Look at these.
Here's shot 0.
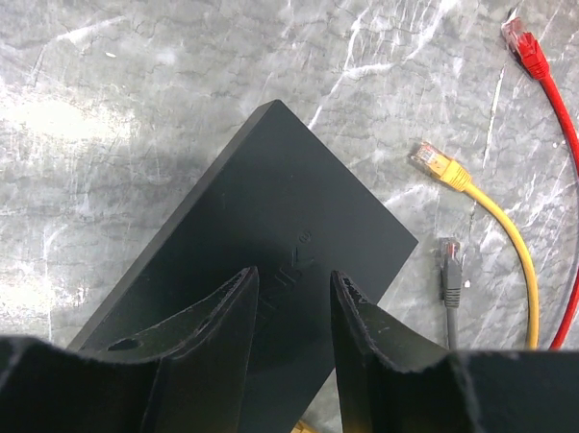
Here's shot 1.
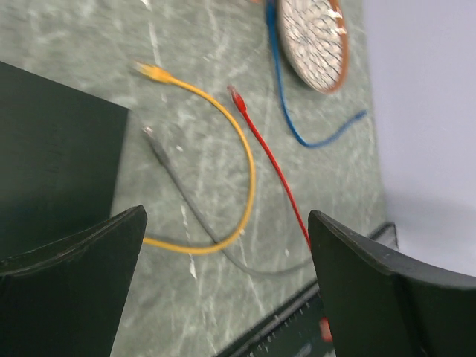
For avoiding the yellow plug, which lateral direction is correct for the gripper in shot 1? right
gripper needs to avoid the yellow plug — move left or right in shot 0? left
